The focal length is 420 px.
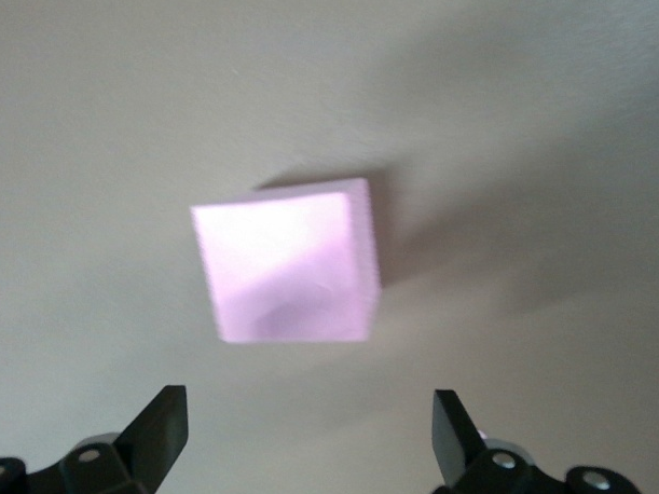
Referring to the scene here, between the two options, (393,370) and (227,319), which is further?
(393,370)

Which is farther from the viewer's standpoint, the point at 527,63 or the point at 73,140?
the point at 73,140

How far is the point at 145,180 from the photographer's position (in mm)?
233

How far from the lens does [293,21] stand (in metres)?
0.20

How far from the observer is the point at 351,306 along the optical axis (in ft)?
0.53

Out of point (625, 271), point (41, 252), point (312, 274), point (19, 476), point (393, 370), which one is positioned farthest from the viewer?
point (41, 252)

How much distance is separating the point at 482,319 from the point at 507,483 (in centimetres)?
12.3

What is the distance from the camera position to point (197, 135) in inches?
8.66

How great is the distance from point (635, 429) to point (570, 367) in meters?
0.05

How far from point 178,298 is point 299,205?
12.8 centimetres

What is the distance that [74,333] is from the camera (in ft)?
0.89

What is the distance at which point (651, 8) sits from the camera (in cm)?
16.6

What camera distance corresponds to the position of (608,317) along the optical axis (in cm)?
19.7

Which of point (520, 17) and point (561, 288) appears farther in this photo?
point (561, 288)

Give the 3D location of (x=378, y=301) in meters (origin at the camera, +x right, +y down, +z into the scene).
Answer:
(0.026, 0.029, 0.221)

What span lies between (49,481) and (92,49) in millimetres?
208

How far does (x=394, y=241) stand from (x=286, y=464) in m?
0.16

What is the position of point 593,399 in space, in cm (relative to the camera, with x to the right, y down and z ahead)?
(13.5, 7.8, 20.8)

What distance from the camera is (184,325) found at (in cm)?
25.0

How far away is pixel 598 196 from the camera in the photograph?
18.6 cm

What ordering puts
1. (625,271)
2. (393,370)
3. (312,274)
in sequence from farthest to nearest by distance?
1. (393,370)
2. (625,271)
3. (312,274)

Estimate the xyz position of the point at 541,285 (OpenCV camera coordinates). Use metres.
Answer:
(0.103, 0.019, 0.200)
